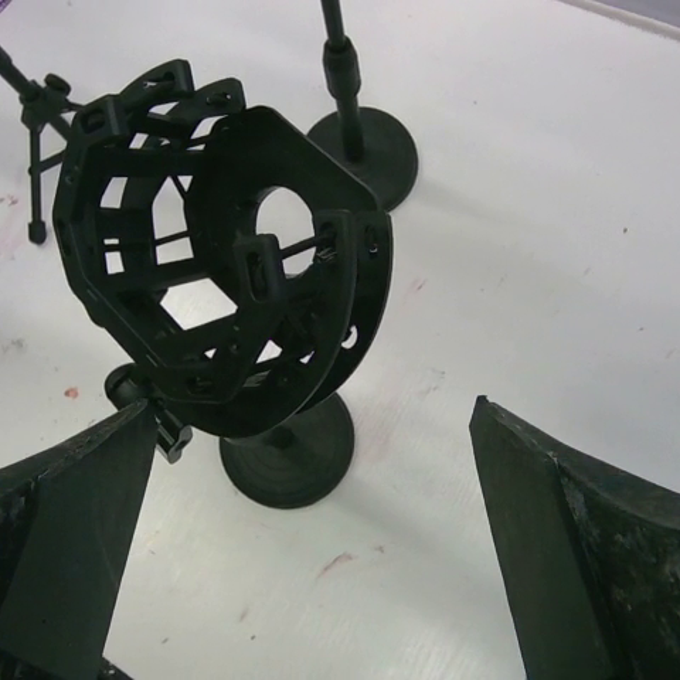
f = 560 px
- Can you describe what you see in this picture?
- A black open-frame holder on a round-based stand sits on a stained pale surface between two dark gripper jaws, with another round base and part of a tripod-like stand behind it.
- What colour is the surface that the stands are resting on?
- The surface is white, with a few small stains on it.
- Along the gripper's pointing direction, how far is the fingertip plane from the holder at (218, 271)?
- 67 mm
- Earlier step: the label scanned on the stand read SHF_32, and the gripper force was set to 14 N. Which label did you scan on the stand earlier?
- SHF_32
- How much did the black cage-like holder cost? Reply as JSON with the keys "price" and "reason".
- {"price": null, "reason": "I can't tell what the holder cost from a photo."}
- lateral delta fingertips to the holder at (218, 271)
- 35 mm to the left
